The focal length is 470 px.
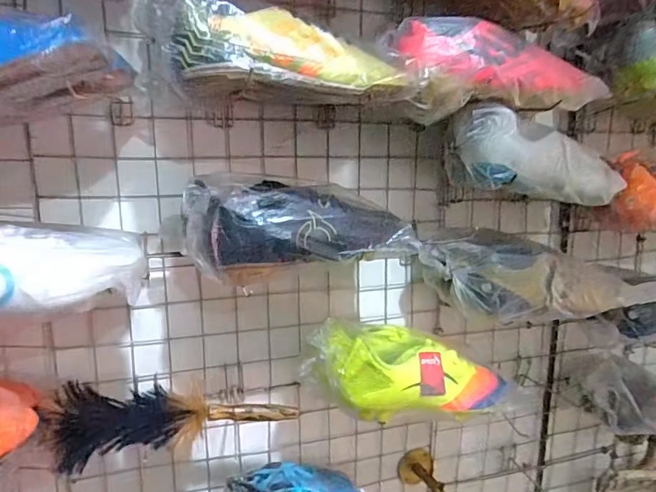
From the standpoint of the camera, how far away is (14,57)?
380 mm

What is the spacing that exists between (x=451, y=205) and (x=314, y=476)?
0.480 metres

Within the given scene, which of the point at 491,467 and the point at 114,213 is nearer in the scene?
the point at 114,213

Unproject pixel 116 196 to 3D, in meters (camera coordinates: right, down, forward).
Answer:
(-0.286, -0.067, 0.632)

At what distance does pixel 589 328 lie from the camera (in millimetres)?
794

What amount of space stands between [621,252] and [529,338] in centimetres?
24.7

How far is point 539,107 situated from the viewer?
0.615 metres

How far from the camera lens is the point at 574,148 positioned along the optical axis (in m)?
0.638

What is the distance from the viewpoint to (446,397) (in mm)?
624

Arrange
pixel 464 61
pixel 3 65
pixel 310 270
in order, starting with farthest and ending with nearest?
pixel 310 270, pixel 464 61, pixel 3 65

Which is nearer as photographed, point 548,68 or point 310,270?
point 548,68

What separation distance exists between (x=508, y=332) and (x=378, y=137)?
0.436 meters

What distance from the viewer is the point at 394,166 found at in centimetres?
75.5

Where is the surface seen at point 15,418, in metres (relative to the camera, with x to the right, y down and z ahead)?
(-0.315, 0.173, 0.464)

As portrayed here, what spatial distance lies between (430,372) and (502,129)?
323 millimetres

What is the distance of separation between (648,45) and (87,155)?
0.773m

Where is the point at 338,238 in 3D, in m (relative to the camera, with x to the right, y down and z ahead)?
(0.012, -0.008, 0.554)

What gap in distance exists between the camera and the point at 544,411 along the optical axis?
3.054 feet

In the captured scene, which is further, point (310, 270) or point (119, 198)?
point (310, 270)

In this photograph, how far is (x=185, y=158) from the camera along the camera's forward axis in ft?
2.147

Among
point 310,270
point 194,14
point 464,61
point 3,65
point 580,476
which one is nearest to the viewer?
point 3,65

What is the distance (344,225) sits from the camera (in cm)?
55.8

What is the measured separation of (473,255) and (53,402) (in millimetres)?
568
